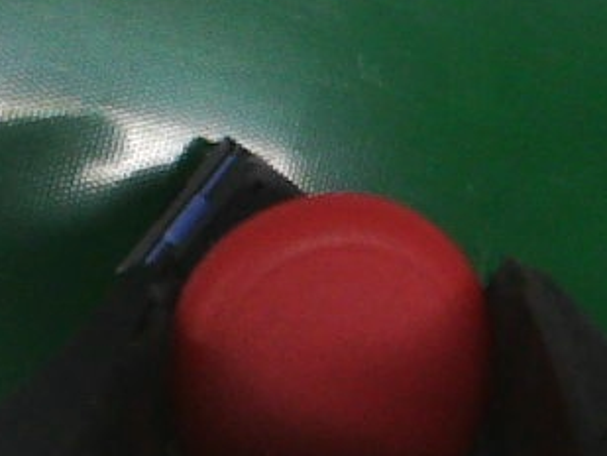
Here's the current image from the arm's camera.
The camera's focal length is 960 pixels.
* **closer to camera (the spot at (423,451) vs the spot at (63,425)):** The spot at (63,425).
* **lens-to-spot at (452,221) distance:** 19.2cm.
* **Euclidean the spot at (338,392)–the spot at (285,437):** 0.8cm.
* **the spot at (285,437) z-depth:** 11.6cm.
